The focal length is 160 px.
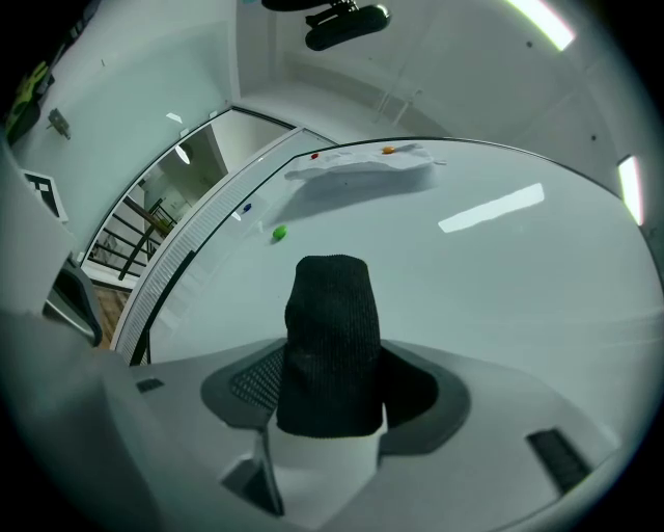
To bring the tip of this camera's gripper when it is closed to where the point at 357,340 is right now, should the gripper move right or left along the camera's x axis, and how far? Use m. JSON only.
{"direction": "right", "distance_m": 0.021}

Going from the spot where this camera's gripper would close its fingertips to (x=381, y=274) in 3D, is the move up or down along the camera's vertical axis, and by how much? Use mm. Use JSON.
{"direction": "up", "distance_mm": 44}

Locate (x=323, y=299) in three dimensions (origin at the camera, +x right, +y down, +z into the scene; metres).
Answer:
(-0.005, 0.020, 0.089)

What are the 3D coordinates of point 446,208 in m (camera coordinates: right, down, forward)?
(0.137, -0.067, 0.155)

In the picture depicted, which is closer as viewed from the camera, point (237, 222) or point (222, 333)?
point (222, 333)

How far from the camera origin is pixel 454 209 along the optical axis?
0.150 metres

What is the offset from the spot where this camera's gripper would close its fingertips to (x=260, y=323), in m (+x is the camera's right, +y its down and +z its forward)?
(-0.071, 0.012, 0.051)

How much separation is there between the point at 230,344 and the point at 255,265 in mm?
117

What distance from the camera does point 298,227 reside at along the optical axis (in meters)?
0.241

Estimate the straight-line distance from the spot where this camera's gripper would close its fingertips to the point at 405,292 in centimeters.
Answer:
7.6

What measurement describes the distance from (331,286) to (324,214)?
16.8cm

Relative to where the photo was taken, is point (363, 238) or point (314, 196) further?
point (314, 196)

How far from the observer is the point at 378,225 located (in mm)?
179

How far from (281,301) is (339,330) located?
4.12 inches

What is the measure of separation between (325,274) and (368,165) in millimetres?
209

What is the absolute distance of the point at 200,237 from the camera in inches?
25.30

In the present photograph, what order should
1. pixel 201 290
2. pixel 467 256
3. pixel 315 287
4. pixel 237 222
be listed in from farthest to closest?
pixel 237 222, pixel 201 290, pixel 467 256, pixel 315 287

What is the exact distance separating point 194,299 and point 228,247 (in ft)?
0.429

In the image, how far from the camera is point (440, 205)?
6.36 inches

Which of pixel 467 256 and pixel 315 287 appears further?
pixel 467 256

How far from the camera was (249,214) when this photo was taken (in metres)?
0.376

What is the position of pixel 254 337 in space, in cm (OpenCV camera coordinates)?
(-8.3, 7.8, 15.0)

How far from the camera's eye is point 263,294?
7.20 inches

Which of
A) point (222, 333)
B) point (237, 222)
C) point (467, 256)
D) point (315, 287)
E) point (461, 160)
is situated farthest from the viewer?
point (237, 222)

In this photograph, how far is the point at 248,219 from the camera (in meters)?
0.355

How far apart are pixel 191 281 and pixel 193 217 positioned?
60.7 cm

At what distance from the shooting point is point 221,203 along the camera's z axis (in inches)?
28.50
